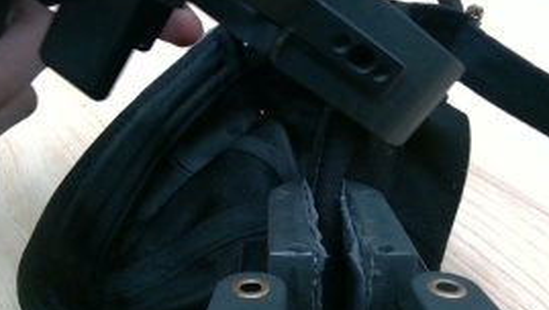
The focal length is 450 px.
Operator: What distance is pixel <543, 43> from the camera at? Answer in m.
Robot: Around 0.368m.
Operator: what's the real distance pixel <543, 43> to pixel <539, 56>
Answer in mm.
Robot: Around 25mm.
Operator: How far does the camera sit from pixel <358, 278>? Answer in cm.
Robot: Around 7.8cm.
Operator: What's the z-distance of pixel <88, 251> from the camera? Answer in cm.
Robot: Around 12.7cm.
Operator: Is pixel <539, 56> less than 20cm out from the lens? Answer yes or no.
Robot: No.
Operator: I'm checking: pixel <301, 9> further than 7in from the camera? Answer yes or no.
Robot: No.
